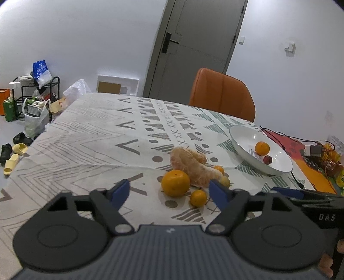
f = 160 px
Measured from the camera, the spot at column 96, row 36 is 124.4 cm away.
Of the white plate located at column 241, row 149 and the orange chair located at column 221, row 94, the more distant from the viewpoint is the orange chair.
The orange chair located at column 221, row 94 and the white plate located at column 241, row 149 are 63.8 cm apart.
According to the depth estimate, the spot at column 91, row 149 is 24.9 cm from the camera.
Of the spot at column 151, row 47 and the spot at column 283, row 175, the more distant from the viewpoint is the spot at column 151, row 47.
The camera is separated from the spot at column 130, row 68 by 152.5 cm.
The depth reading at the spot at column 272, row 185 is 30.1 cm.
